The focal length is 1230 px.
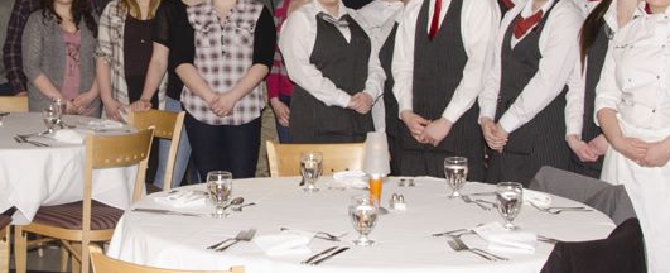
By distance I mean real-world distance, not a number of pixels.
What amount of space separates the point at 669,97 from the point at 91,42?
3.24 m

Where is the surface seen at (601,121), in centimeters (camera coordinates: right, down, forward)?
(95, -6, 455)

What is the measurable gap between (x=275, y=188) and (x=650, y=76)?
1.37 metres

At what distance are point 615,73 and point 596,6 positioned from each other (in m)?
0.41

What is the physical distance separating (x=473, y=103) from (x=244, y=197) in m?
1.60

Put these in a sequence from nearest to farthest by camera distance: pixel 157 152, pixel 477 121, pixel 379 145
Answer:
1. pixel 379 145
2. pixel 477 121
3. pixel 157 152

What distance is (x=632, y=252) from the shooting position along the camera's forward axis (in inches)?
122

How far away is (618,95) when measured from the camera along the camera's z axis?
14.8 ft

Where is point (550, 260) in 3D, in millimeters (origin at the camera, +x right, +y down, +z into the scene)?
(469, 271, 2794)

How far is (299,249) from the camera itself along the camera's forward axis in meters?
3.18

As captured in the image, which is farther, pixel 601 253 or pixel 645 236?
pixel 645 236

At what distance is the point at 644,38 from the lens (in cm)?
441

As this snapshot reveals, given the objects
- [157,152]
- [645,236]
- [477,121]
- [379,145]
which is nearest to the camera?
[379,145]

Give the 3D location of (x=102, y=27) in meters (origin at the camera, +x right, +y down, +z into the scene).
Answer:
(-1.20, -0.56, 6.28)

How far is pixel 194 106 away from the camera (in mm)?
5861

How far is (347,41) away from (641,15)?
60.4 inches

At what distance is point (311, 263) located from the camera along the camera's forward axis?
308cm

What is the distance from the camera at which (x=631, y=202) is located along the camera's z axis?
4.02 m

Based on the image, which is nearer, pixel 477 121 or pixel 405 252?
pixel 405 252

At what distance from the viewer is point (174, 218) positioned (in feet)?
11.6

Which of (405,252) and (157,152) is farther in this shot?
(157,152)

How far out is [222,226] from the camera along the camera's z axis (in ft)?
11.4

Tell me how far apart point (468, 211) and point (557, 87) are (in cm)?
132
